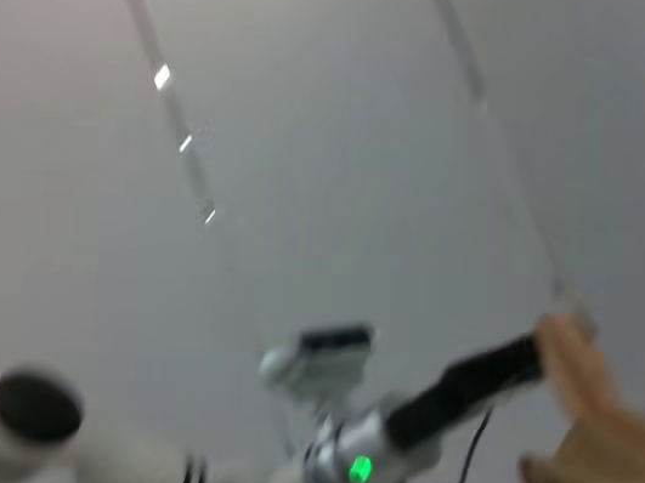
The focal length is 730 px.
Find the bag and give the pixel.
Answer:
(624, 473)

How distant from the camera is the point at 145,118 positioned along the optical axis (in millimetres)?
968

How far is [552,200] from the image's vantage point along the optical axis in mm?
1005

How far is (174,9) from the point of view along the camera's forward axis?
3.285 feet

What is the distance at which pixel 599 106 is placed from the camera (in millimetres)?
1002

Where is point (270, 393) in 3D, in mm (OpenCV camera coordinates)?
(-65, 191, 920)

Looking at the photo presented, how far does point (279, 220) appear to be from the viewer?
0.965 m

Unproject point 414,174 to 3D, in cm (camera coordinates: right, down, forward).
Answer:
(12.6, -9.2, 100.0)

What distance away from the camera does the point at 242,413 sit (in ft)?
2.994

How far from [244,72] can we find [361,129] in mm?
174

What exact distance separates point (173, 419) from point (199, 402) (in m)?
0.037

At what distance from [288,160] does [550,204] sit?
14.31 inches

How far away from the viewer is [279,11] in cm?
101.9

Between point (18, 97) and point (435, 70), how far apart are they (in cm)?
55.0

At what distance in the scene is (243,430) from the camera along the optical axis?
0.908 meters
